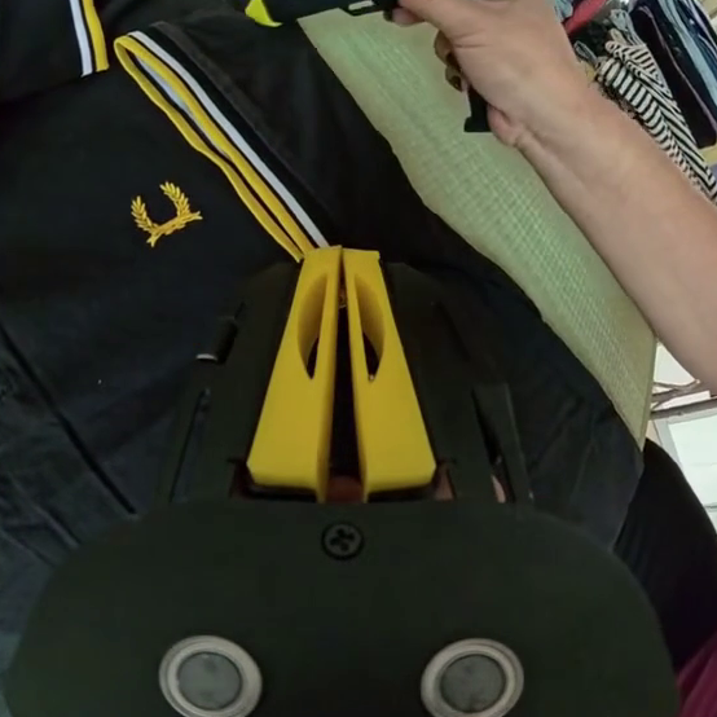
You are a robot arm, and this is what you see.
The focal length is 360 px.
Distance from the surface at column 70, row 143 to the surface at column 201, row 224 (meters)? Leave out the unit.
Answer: 0.093
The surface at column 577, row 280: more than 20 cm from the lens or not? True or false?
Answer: true
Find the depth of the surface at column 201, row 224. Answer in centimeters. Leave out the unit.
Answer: 17.4
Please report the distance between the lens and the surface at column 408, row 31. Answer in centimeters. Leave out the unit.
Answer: 34.2
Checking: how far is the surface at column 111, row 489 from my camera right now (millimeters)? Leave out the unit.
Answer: 139
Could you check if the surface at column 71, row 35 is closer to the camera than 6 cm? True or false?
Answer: false
